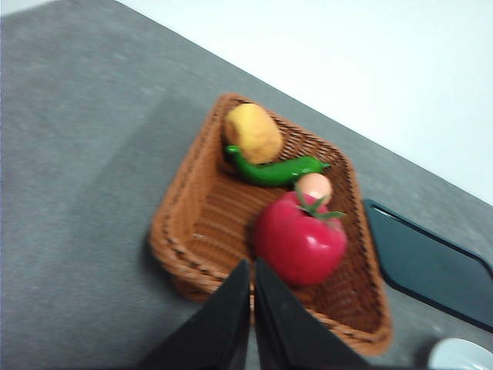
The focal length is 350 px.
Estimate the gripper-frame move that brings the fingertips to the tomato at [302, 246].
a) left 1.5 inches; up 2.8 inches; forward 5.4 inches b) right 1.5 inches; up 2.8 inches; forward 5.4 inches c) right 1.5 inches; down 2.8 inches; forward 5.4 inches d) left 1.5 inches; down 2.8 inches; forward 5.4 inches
c
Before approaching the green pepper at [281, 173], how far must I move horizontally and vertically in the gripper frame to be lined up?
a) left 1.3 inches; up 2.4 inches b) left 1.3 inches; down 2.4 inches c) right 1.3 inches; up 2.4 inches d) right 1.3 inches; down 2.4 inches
d
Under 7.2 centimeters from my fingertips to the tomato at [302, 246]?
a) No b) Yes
a
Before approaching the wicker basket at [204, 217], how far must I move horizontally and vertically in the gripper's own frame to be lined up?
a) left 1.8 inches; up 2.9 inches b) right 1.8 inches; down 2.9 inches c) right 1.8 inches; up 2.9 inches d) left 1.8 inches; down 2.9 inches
d
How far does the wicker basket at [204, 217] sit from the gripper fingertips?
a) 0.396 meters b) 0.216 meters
b
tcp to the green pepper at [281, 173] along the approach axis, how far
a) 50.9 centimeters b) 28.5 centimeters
b
